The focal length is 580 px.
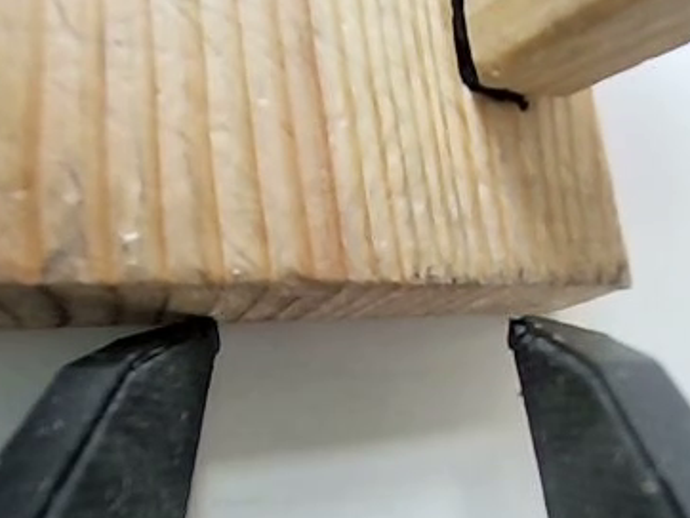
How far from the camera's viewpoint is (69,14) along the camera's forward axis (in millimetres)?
78

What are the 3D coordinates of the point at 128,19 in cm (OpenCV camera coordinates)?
(-2.8, -3.1, 8.1)

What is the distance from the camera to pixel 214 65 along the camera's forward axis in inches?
3.33

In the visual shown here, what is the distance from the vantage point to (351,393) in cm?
10.6

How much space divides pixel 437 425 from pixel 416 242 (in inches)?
1.56

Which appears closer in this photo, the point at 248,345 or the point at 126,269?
the point at 126,269

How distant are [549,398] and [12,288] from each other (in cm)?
7.1

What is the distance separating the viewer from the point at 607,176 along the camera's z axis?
11.4 cm

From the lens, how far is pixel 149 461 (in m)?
0.074

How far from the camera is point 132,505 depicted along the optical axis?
6.9cm

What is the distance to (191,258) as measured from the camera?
7.7 cm

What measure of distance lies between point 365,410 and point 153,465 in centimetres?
4.2

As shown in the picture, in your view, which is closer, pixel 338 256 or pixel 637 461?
pixel 637 461

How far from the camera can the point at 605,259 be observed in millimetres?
108

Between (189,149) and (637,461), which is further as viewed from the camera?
(189,149)

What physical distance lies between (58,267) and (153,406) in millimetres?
21

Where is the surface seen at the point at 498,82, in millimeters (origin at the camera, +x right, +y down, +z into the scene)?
(28, -31, 104)

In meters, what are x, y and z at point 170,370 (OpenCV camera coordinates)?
(-0.024, 0.015, 0.081)

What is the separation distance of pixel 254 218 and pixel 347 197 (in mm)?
15

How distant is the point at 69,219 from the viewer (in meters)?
0.072

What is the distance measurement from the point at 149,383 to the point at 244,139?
3.5 cm
